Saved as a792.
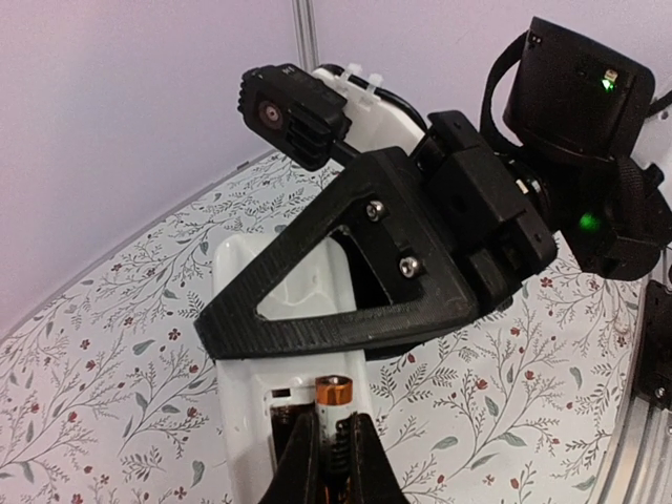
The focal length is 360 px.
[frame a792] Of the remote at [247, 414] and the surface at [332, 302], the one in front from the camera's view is the remote at [247, 414].
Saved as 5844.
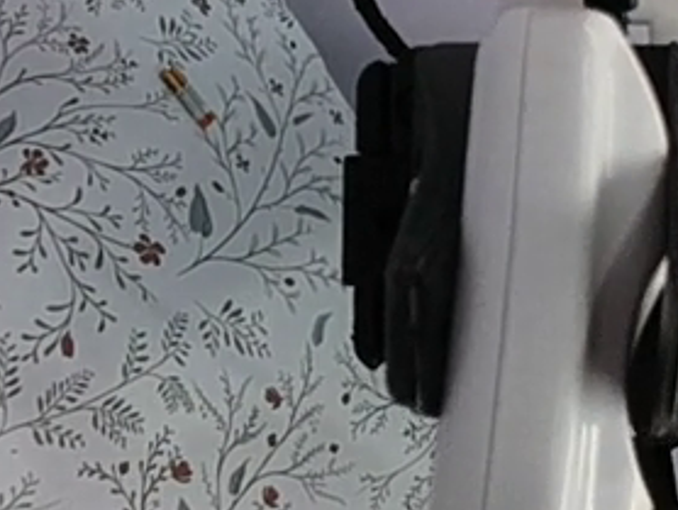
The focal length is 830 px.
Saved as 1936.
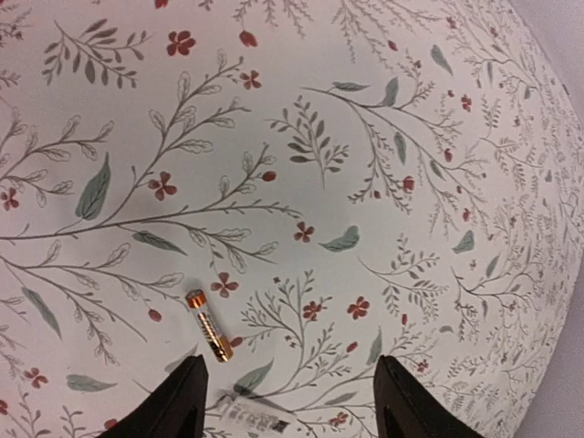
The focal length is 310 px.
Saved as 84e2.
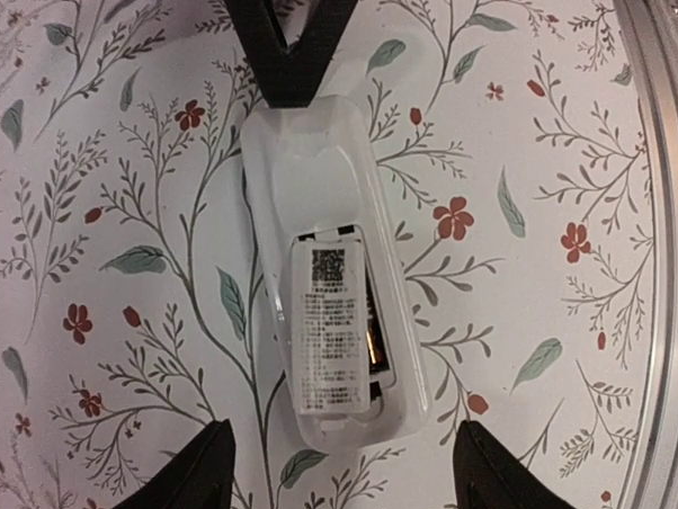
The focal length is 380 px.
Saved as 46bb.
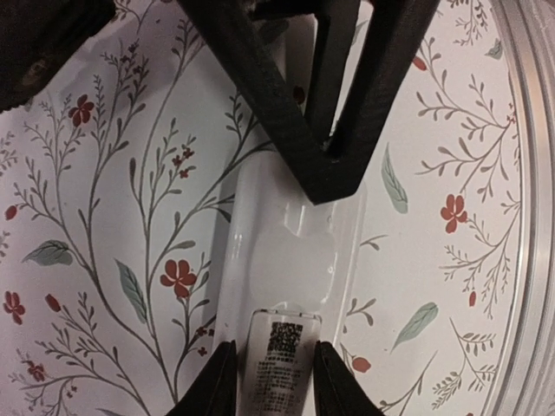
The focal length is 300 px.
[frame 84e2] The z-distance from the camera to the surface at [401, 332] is 12.8 cm.
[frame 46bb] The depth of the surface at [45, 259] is 10.7 cm.
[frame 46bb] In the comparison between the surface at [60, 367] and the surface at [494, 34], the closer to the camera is the surface at [60, 367].
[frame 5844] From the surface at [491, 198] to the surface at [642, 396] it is 2.4 cm.
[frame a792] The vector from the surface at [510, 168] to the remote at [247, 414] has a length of 14.9 cm.
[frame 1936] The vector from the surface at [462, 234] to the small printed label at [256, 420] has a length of 21.7 cm.
